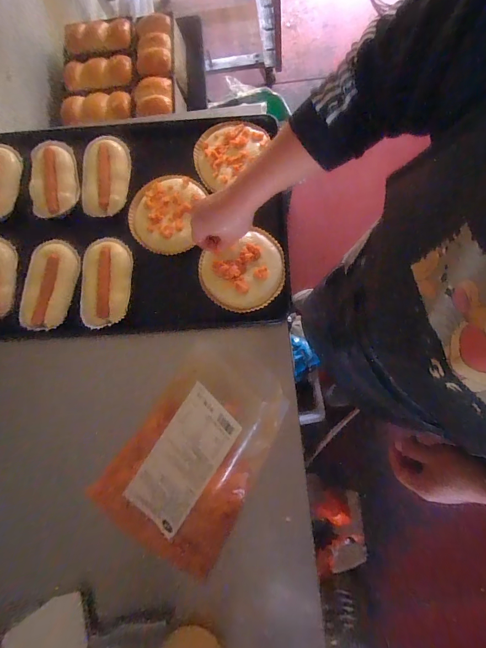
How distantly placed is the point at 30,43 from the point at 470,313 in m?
1.31

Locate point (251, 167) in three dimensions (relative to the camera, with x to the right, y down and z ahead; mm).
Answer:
(14, -218, 425)

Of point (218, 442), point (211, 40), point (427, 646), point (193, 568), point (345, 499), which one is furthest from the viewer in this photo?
point (211, 40)

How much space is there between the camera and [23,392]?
0.66m

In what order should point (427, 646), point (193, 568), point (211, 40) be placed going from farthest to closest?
1. point (211, 40)
2. point (427, 646)
3. point (193, 568)

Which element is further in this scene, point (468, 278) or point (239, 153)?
point (239, 153)

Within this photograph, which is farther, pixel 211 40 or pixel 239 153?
pixel 211 40

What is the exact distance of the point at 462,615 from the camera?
128.9 centimetres

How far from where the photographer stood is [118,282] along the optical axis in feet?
1.97

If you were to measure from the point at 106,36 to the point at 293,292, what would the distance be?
108.6 cm

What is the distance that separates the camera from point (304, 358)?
1.26m

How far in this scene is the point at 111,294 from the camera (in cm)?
60.0

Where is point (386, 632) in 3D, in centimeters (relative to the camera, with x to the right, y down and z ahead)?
(47.7, 96.9, 121.3)

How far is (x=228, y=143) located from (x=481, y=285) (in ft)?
1.72

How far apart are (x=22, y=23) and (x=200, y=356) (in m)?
1.19

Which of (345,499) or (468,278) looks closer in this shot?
(468,278)

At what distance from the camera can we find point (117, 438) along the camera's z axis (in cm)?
62.2

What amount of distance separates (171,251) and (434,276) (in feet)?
1.49

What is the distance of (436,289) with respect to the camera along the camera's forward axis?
0.831ft

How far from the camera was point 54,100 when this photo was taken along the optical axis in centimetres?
85.8

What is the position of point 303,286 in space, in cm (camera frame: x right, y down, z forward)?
(27.7, -18.6, 145.4)

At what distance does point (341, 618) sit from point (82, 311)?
1295 millimetres

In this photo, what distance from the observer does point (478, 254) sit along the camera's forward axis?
0.689 ft
